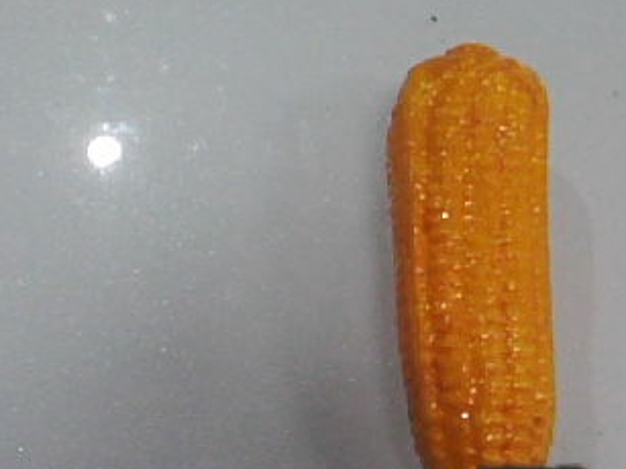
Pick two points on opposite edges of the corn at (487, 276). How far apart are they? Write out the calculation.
Actual size: about 4.0 cm
Edges: (396, 278), (549, 275)
Apparent size = sqrt((549 - 396)^2 + (278 - 275)^2) = 153 px
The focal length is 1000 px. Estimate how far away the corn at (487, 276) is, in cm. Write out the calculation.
Depth = focal length * actual size / apparent size = 1000 * 4.0 / 153 = 26.1 cm
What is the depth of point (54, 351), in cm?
31.0
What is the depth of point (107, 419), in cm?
30.0
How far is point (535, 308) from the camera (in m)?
0.263
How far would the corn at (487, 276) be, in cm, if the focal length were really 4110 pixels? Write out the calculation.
Depth = focal length * actual size / apparent size = 4110 * 4.0 / 153 = 107.5 cm
